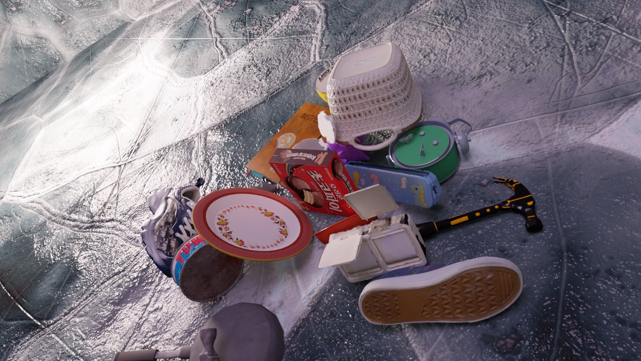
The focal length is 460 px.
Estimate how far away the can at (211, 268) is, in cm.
86.6
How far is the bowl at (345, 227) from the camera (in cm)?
81.1
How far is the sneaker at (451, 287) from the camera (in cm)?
68.8
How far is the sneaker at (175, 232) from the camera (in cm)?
102.6
